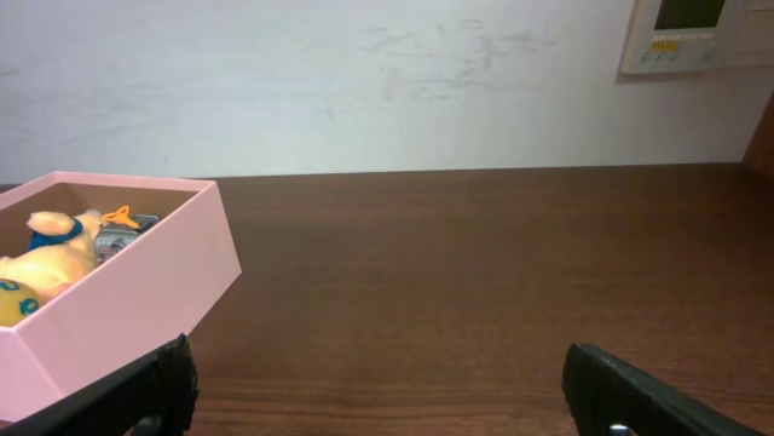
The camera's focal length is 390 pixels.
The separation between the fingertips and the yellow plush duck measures 36.4 cm.
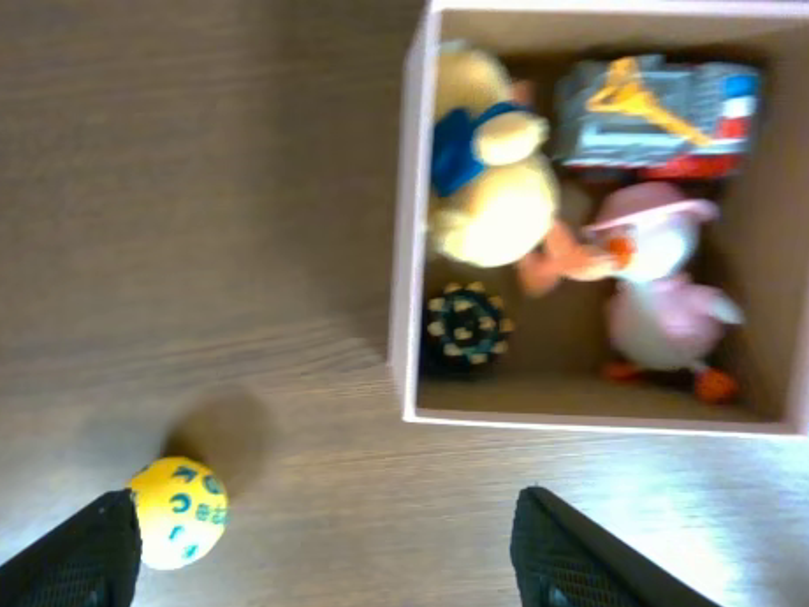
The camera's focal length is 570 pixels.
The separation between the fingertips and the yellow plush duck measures 22.9 cm.
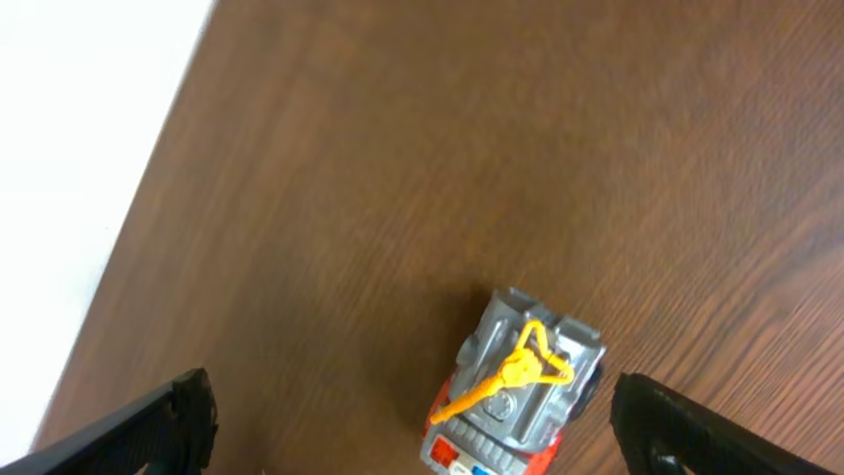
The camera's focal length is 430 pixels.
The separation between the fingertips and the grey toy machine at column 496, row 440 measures 9.5 cm.
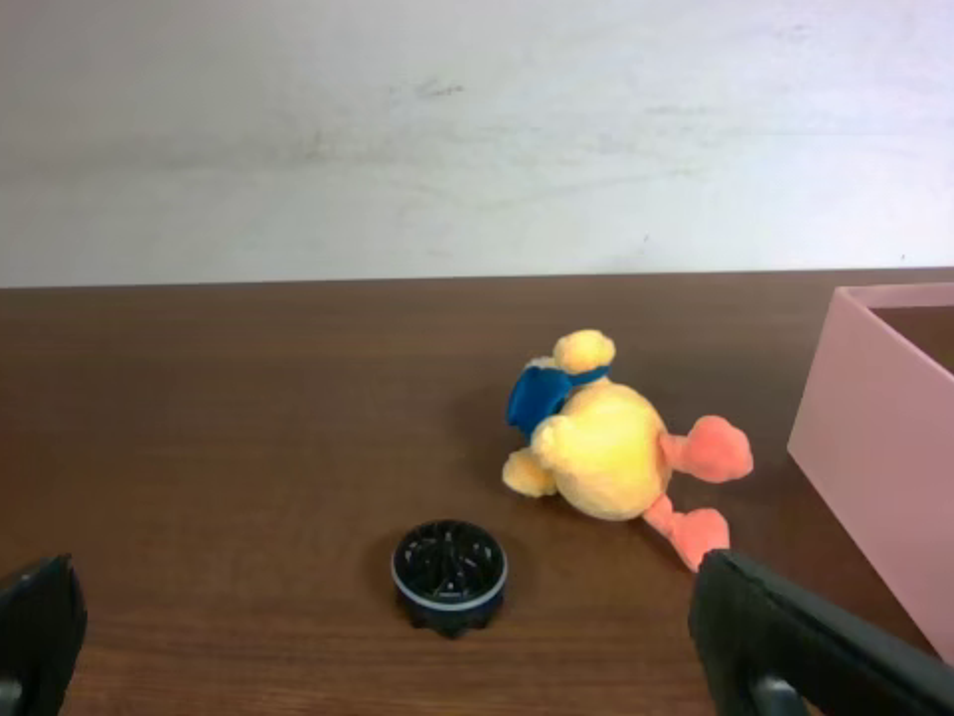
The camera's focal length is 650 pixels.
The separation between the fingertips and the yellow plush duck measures 23.2 cm.
